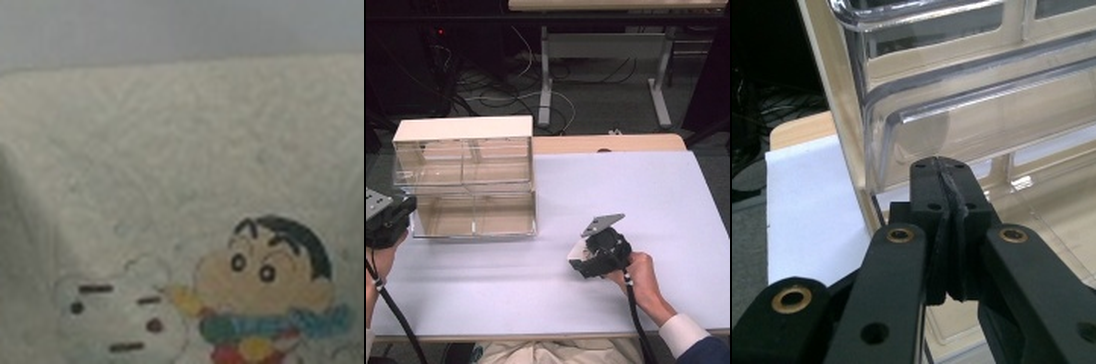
Q: Estimate the real-world distance between the surface at (322, 140) and the small white packet at (187, 155).
A: 0.016m.
Q: What depth would a depth sensor at the camera report for the small white packet at (187, 155)?
A: 0.090m.
Q: i need the depth for the surface at (1, 262)
A: 0.089m.
Q: How far off is the surface at (130, 183) from the surface at (130, 112)?
A: 0.009m.
Q: Need depth of the surface at (198, 176) from the camera.
A: 0.090m.
